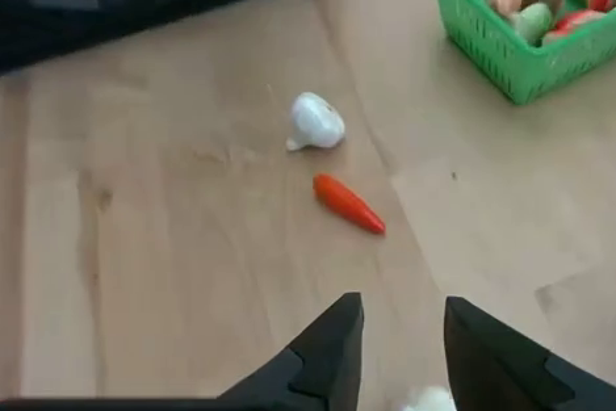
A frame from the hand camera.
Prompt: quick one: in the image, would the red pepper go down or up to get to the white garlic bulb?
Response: up

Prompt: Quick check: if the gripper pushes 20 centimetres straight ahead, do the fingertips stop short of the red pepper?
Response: no

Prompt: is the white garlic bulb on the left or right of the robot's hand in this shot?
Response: left

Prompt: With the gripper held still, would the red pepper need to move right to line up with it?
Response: yes

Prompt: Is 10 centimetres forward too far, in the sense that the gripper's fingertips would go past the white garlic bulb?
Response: no

